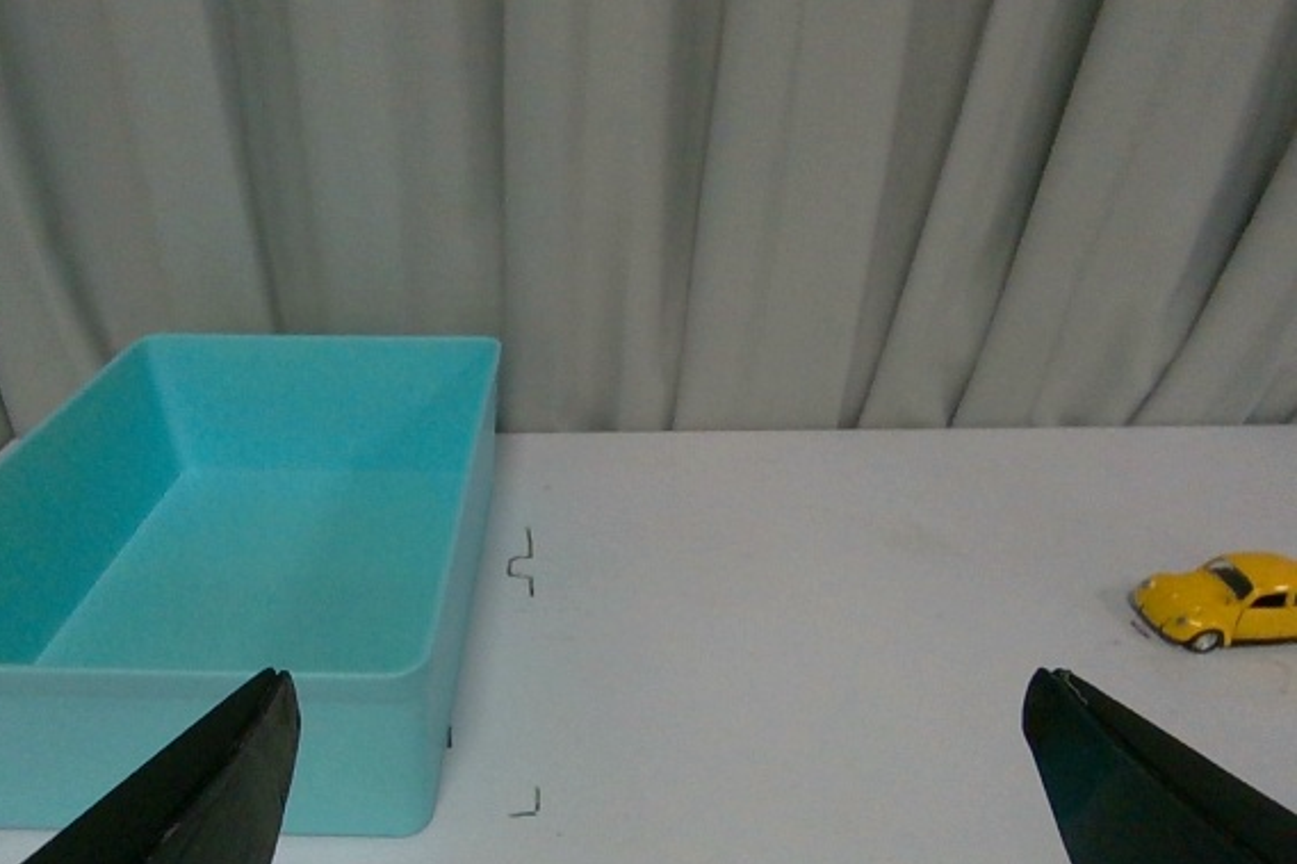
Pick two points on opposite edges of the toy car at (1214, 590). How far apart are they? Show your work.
Physical size ≈ 4.4 cm
Opposite edges: (1211, 561), (1220, 645)
Apparent size = √((1220 - 1211)² + (645 - 561)²) = 84 px
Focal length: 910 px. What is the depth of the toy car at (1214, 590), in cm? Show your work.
Depth = focal length · physical size / apparent size = 910 · 4.4 / 84 = 47.7 cm
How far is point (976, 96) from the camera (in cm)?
54.3
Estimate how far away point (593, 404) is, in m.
0.64
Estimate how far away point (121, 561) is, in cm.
53.7
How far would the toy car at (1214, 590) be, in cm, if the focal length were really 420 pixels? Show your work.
Depth = focal length · physical size / apparent size = 420 · 4.4 / 84 = 22.0 cm
